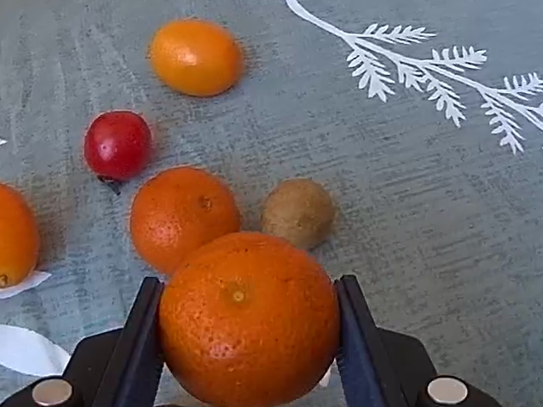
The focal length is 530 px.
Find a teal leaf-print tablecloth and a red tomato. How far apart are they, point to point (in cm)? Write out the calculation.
Teal leaf-print tablecloth: pixel (427, 190), depth: about 22.3 cm
Red tomato: pixel (117, 145), depth: about 20.6 cm
Gap across the image: about 13.2 cm
Depth gap = 22.3 - 20.6 = 1.7 cm
Distance = sqrt(gap across the image^2 + depth gap^2) = sqrt(13.2^2 + 1.7^2) = 13.3 cm
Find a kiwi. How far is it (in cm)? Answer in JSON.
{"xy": [299, 213], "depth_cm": 18.7}
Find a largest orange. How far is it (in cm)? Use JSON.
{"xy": [249, 320], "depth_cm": 9.5}
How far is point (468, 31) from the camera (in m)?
0.317
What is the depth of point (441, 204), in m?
0.217
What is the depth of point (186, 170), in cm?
18.4
